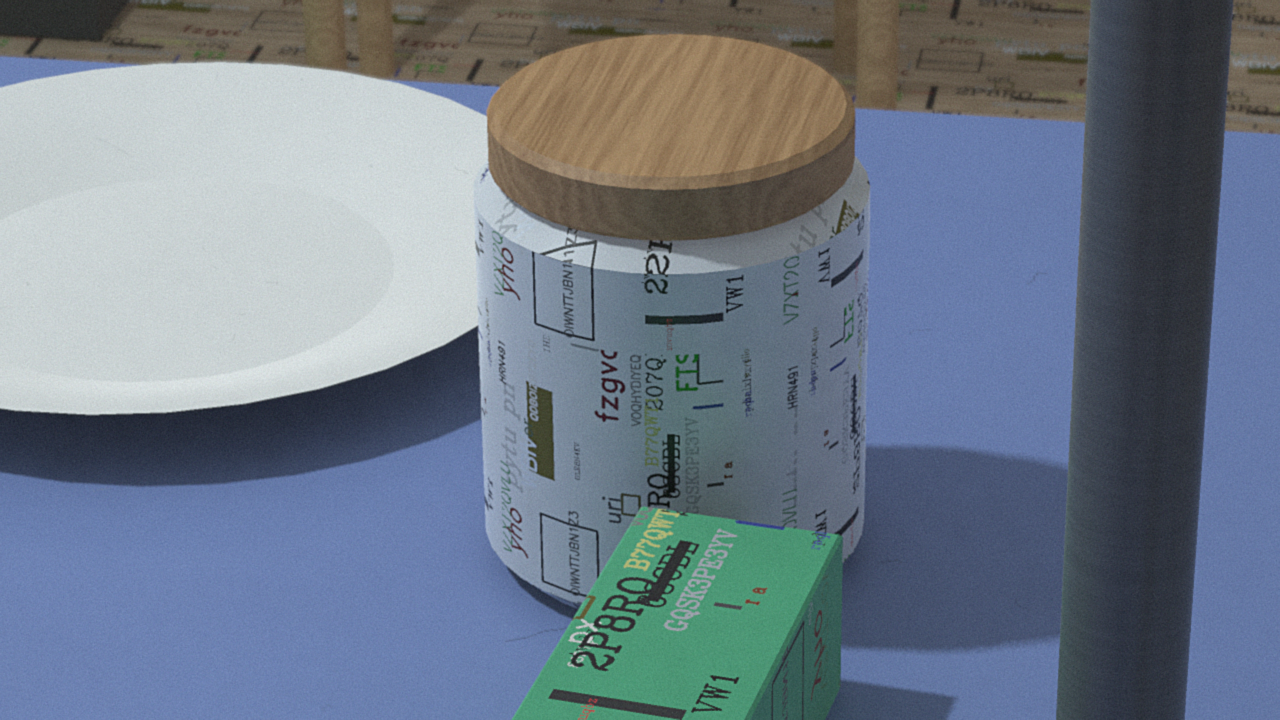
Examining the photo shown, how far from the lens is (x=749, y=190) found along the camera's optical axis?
0.773 meters

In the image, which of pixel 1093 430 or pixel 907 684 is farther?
pixel 907 684

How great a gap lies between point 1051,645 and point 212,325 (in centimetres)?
25.1

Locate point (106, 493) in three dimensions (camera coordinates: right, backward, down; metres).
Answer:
(-0.127, -0.877, 0.032)

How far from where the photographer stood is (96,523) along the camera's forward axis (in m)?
0.865

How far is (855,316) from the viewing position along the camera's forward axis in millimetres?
808

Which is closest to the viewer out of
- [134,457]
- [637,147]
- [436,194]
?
[637,147]

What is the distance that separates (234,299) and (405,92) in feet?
0.349

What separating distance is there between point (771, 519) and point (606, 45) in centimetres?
11.5

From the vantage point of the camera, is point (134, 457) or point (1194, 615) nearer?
point (1194, 615)

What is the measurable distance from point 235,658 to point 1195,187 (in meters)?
0.302

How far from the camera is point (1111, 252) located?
593 millimetres

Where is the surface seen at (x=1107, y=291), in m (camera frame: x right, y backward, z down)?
(0.076, -0.596, -0.011)

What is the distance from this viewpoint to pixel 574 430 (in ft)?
2.620

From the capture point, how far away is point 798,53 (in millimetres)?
2978

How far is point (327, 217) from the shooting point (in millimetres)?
1001

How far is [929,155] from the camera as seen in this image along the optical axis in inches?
40.99

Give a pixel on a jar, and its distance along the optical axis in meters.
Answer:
(669,299), 0.777 meters
